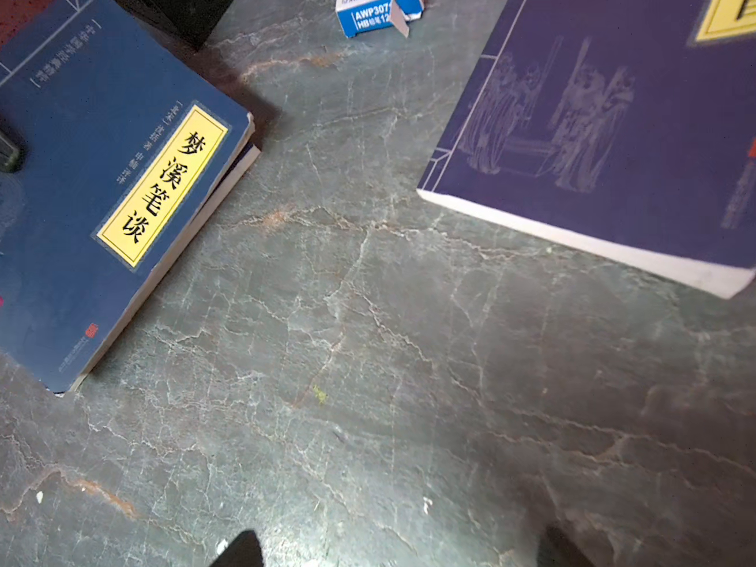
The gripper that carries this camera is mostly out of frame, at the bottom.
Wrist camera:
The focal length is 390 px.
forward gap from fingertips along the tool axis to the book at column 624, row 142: 105 millimetres
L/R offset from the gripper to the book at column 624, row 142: right: 88 millimetres
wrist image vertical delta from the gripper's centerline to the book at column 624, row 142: up: 83 millimetres
